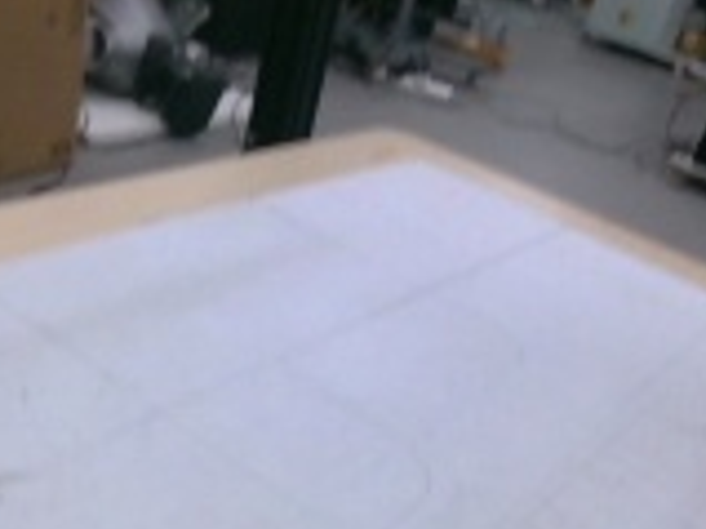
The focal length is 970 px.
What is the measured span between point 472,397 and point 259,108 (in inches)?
46.06

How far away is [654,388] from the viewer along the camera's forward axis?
1.647 ft

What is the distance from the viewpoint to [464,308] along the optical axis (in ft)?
1.754

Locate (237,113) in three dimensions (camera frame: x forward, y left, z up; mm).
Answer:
(2831, 336, 431)

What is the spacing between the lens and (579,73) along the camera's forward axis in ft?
15.506

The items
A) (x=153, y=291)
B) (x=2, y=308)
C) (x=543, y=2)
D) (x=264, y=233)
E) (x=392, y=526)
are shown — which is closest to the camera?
(x=392, y=526)

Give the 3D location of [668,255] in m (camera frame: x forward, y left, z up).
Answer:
(0.727, -0.234, 0.005)

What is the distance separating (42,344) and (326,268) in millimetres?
182

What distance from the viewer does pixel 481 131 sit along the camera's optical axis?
11.038ft

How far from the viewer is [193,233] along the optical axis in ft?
1.758

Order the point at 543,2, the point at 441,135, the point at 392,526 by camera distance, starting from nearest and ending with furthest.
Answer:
the point at 392,526 < the point at 441,135 < the point at 543,2

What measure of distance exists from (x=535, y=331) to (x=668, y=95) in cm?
449.5

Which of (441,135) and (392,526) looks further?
(441,135)

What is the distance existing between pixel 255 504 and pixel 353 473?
0.157 ft

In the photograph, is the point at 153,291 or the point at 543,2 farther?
the point at 543,2

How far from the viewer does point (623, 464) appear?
1.402ft

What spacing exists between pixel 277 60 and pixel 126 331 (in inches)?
45.17

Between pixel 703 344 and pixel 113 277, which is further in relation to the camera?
pixel 703 344

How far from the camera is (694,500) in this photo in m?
0.414

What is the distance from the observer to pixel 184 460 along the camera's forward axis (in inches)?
13.91

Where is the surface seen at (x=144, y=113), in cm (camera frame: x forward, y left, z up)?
(257.7, 55.2, 39.4)

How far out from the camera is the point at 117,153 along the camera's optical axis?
2377 mm

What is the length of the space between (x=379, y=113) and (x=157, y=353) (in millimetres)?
2886
